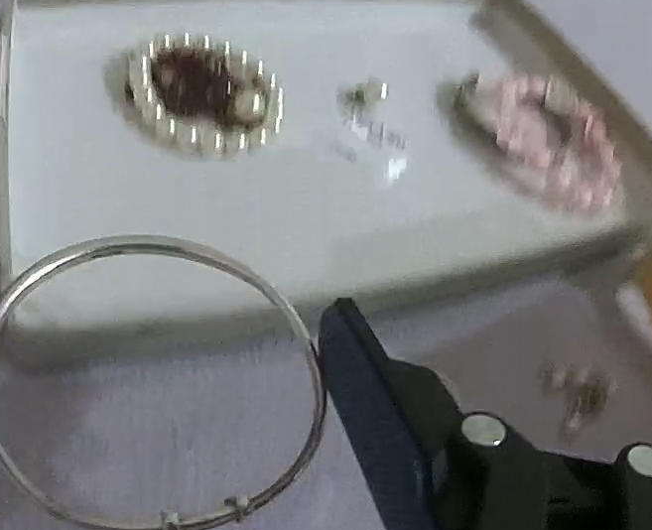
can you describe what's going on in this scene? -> a dark gripper is at a plain silvery ring-shaped piece of jewellery in front of a shallow white tray. inside the tray are a pearly beaded loop, a pink beaded loop and a tiny shiny piece between them. the surface underneath looks pale lilac, with another small shiny item lying on it at the right.
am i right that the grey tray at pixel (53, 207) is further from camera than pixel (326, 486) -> Yep
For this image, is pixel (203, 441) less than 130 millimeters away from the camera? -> Nope
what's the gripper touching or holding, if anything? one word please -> bangle
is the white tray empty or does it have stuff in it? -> it has a few things in it
